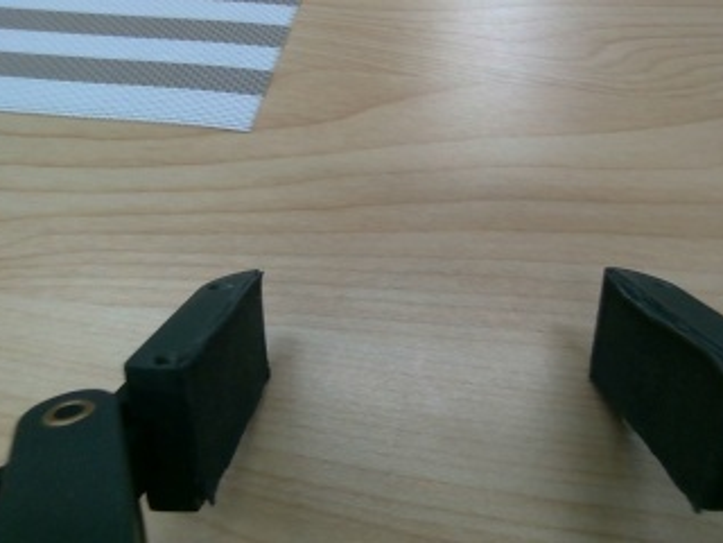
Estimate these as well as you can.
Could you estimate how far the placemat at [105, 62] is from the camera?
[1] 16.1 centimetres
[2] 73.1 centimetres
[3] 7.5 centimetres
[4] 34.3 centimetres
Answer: 1
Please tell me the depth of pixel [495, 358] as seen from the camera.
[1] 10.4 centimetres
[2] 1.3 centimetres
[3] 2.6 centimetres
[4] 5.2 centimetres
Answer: 1
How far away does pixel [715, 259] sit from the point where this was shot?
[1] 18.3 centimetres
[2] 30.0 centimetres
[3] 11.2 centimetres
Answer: 3
